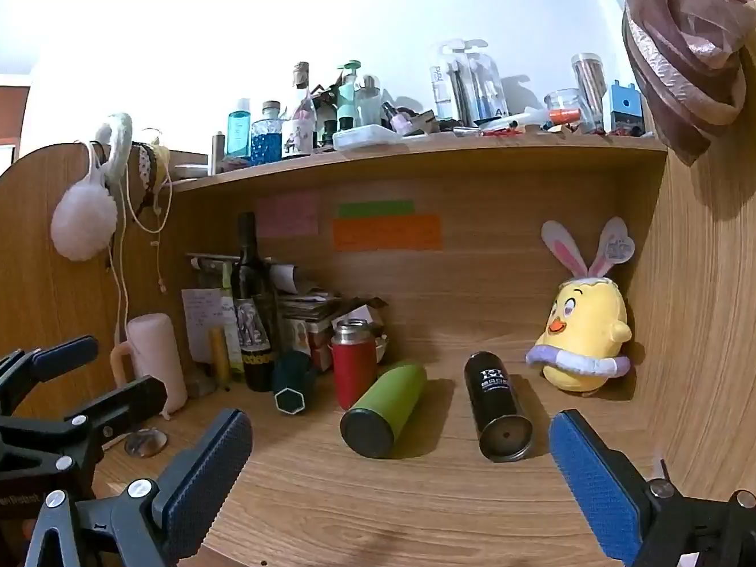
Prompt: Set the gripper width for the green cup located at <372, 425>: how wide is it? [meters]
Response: ~0.060 meters

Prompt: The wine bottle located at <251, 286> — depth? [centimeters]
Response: ~52.9 centimeters

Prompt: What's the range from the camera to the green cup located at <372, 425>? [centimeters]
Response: ~37.8 centimeters

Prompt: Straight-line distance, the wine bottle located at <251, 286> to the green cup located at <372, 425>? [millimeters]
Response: ~305 millimeters

